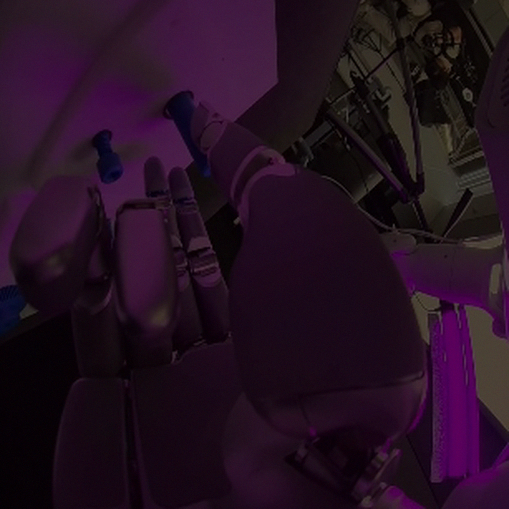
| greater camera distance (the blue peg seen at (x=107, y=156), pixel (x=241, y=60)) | Pixel (x=241, y=60) |
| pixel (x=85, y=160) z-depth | 0.104 metres |
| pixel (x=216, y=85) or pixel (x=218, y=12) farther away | Pixel (x=216, y=85) |
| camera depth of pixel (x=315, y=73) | 0.269 metres |
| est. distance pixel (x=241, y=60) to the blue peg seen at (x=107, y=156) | 0.111 metres |
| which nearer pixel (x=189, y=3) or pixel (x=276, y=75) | Pixel (x=189, y=3) |
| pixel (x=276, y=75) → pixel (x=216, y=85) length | 0.087 metres |
